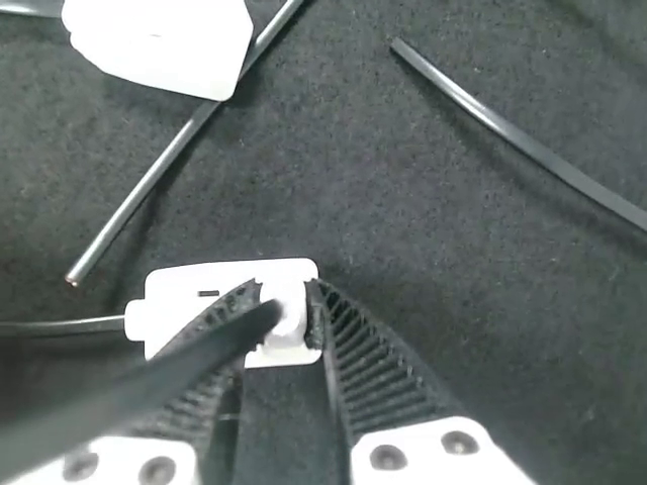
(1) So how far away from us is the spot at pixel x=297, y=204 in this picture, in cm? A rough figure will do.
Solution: About 15 centimeters
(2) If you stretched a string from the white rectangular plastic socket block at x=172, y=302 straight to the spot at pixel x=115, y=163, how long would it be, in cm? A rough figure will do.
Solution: About 5 centimeters
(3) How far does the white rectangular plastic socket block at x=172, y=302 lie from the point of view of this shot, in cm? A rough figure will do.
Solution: About 13 centimeters
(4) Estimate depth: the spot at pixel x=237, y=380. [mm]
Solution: About 95 millimeters
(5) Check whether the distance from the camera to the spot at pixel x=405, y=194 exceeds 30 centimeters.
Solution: No
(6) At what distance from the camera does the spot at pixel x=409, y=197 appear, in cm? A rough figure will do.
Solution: About 14 centimeters
